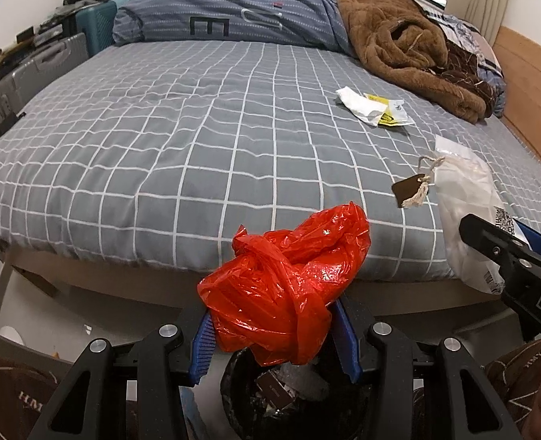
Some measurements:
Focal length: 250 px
(1) How far from the camera would you say the black bin located at (236, 411) is in m?
Solution: 0.318
(2) Depth reading at the spot at pixel (151, 167) in m?
Solution: 0.254
(3) Where along the depth axis is the crumpled red bag located at (288, 283), counting from the camera in m?
Solution: 0.084
(4) In the actual world, the black bin located at (236, 411) is how far from the spot at pixel (211, 161) in m?
Solution: 0.387
(5) Is the spot at pixel (108, 211) farther from the camera than the spot at pixel (482, 178), or is it the other way around?
Solution: spot at pixel (108, 211)
(6) Measure the crumpled red bag located at (288, 283) to the spot at pixel (151, 167), straight line. Use m.
Solution: 0.236
(7) How far is the spot at pixel (482, 178) from the spot at pixel (68, 192) in m?
Solution: 0.411
